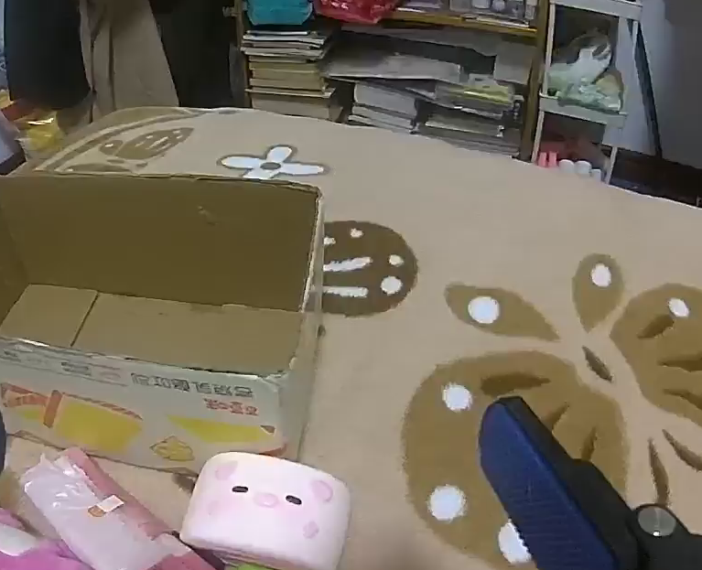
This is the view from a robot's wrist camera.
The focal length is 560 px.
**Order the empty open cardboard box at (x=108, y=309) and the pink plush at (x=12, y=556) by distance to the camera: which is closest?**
the pink plush

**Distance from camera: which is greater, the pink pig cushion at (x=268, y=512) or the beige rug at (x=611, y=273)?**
the beige rug

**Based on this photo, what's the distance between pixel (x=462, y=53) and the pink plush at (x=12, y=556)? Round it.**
49 inches

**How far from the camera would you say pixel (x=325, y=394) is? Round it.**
14 inches

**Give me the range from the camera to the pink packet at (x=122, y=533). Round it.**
10 inches

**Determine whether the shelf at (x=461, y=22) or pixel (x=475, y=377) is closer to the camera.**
pixel (x=475, y=377)

